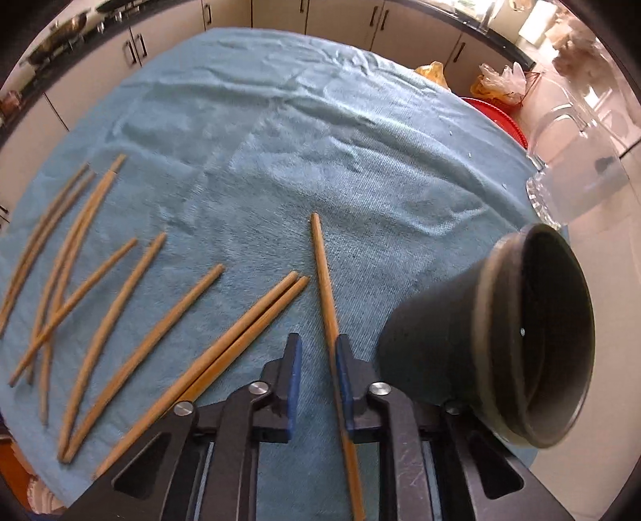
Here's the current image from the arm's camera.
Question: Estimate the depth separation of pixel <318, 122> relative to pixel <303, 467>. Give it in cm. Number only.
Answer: 6.9

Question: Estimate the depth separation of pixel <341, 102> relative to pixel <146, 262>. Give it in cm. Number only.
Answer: 6.2

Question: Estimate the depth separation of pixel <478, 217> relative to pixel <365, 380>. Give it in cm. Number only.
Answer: 9.2

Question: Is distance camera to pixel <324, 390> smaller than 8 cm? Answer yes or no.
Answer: no

